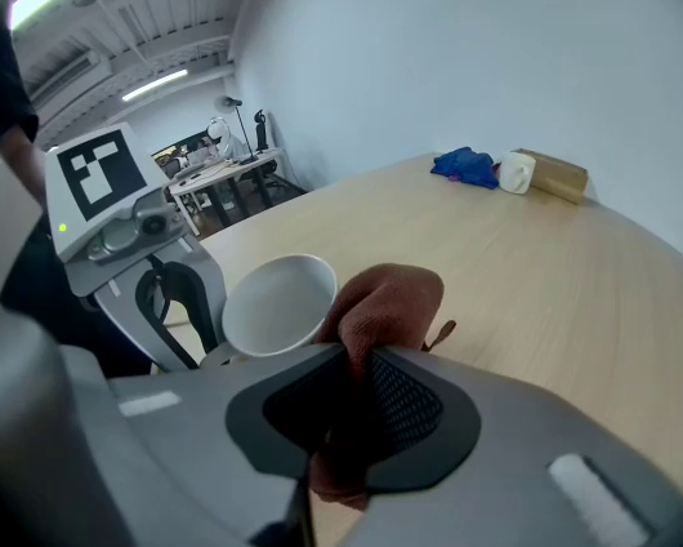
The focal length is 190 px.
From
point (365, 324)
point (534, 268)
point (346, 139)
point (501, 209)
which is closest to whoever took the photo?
point (365, 324)

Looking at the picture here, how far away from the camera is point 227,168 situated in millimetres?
1266

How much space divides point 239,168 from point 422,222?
1.375m

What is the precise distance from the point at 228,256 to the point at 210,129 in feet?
4.977

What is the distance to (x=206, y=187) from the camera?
132.4cm

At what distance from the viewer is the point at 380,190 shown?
1.575 ft

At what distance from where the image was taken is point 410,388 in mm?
72

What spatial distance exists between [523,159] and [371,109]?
879 millimetres

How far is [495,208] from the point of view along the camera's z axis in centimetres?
34.0

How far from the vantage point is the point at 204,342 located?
0.145 meters

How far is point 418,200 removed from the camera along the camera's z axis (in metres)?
0.411

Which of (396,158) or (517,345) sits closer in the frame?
(517,345)

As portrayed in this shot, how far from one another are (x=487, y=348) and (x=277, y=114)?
2762mm

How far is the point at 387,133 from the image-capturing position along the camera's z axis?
2.826ft

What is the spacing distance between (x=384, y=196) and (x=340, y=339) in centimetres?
41.7

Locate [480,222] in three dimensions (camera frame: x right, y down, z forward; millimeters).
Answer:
(270, -94, 316)

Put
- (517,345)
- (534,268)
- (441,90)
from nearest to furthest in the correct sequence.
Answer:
(517,345) → (534,268) → (441,90)

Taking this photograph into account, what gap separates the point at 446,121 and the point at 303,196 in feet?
2.146

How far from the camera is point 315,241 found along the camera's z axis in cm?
35.9

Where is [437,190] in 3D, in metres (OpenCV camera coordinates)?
(0.246, -0.210, 0.433)

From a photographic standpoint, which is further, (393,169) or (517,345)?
(393,169)

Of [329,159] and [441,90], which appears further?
[329,159]

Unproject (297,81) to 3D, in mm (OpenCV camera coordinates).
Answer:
(-434, -1653, 1218)
